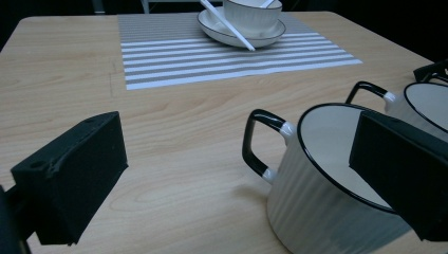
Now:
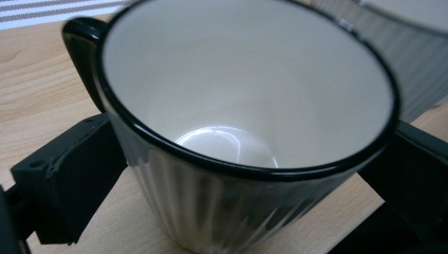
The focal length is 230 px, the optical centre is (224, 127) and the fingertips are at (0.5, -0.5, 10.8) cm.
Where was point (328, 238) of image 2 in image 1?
out of view
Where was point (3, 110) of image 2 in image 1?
[166, 145]
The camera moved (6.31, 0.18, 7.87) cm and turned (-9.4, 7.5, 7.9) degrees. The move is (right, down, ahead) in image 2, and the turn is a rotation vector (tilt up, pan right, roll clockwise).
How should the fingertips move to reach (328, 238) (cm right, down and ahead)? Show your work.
In image 1: out of view, so can't triangulate
Depth ≈ 13.5 cm
Right of the camera = (x − centre x) × depth ÷ focal length = (328 − 224) × 13.5 ÷ 230 = 6.1 cm
Down from the camera = (y − centre y) × depth ÷ focal length = (238 − 127) × 13.5 ÷ 230 = 6.5 cm
Offset = (right, down, depth) − fingertips = (6.1, 6.5, 13.5) − (0.5, -0.5, 10.8) = (5.6, 7.0, 2.7) cm
Is that point where the fingertips would close? no
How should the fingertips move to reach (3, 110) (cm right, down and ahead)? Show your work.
In image 1: (166, 145)
Lens distortion: small
Without the rotation = (166, 145) rotated by (9.4, -7.5, -7.9) degrees = (133, 117)
Shift in x = 133 − 3 = 130 px
Pixels from centre = 133 − 224 = -91 px
Depth = (focal length × move right − pixels from centre × move ahead) ÷ shift = (230 × 6.31 − (-91) × 7.87) ÷ 130 = (1451.3 − (-716.17)) ÷ 130 = 2167.47 ÷ 130 = 16.7 cm
Right of the camera ≈ -16.2 cm
Down from the camera ≈ -1.2 cm
Offset = (right, down, depth) − fingertips = (-16.2, -1.2, 16.7) − (0.5, -0.5, 10.8) = (-16.7, -0.7, 5.9) cm
Is that point where the fingertips would close? no
